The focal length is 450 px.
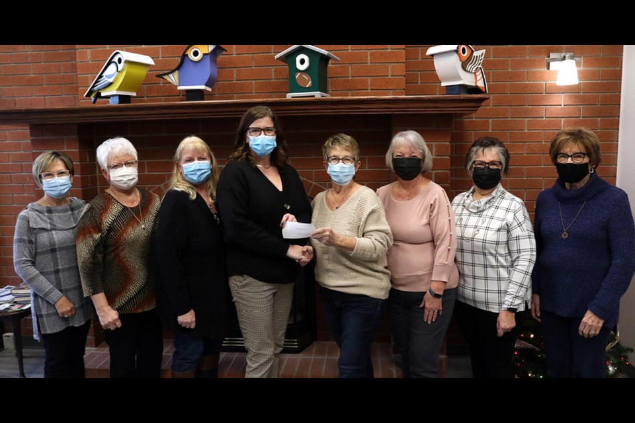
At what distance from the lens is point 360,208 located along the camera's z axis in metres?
2.13

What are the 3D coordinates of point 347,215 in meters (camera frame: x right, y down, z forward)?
(0.14, 0.02, 2.14)

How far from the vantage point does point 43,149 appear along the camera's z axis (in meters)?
3.14

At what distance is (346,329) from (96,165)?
230cm

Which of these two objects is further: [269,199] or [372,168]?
[372,168]

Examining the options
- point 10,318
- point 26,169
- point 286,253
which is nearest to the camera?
point 286,253

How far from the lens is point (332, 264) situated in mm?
2168

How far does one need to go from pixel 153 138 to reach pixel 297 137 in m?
1.04

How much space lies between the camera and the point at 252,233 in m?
2.04

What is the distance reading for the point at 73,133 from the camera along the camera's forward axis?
10.2 ft

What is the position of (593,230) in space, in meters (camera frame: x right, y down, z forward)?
(1.26, 0.09, 2.04)

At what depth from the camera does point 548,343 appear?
2215mm

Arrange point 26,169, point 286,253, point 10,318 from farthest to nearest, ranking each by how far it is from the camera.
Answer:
point 26,169
point 10,318
point 286,253

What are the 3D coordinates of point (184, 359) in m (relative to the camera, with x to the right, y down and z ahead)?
(-0.66, 0.73, 2.22)

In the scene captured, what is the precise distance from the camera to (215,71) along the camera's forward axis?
2.96m

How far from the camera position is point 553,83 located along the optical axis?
3.17m

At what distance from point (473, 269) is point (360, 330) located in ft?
2.08

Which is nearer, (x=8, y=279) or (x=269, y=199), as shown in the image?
(x=269, y=199)

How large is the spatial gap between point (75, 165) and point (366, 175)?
6.70 ft

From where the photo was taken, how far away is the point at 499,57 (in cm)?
319

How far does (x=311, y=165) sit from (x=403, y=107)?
744 millimetres

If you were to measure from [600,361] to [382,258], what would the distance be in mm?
1099

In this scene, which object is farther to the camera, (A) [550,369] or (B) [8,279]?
(B) [8,279]
